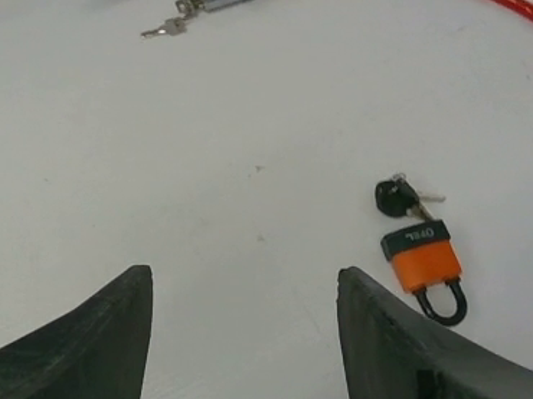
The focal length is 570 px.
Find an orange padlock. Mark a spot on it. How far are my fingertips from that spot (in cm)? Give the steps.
Where the fingertips would meet: at (244, 281), depth ≈ 14.9 cm
Orange padlock: at (422, 258), depth ≈ 38.5 cm
Ahead = object depth − fingertip depth = 38.5 − 14.9 = 23.6 cm
Right of the fingertips ≈ 12.1 cm
Down from the fingertips ≈ 1.4 cm
Total distance = √(ahead² + right² + down²) = √(23.6² + 12.1² + 1.4²) = 26.6 cm
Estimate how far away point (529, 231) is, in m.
0.42
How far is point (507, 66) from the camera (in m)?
0.50
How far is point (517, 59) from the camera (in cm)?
50.1
